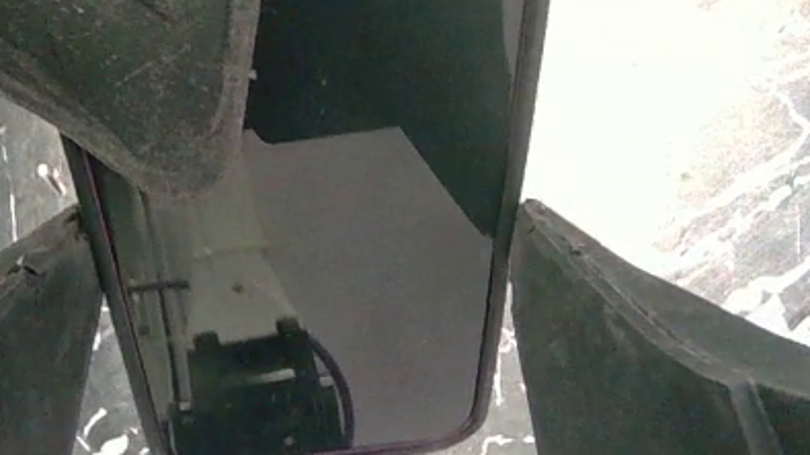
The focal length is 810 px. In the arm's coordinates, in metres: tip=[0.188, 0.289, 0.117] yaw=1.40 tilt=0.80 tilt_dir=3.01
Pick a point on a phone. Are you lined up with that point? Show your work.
Phone: pixel (417, 25)
Going straight down, the gripper lands at: (306, 221)
Gap right in the image ≈ 0.018 m
Gap up in the image ≈ 0.036 m
Image right, in the arm's axes = (cos(yaw), sin(yaw)) = (cos(1.40), sin(1.40)) = (0.170, 0.985)
Image up, in the arm's axes = (-sin(yaw), cos(yaw)) = (-0.985, 0.170)
Move = gap right × image right + gap up × image up = 0.018 × (0.170, 0.985) + 0.036 × (-0.985, 0.170) = (-0.032, 0.024) m
New position = tip + move = (0.188, 0.289) + (-0.032, 0.024) = (0.156, 0.313) m
Length of the move = √((-0.032)² + 0.024²) = 0.040 m
Lined up (within 0.02 m)? 0.040 ≥ 0.02, so no
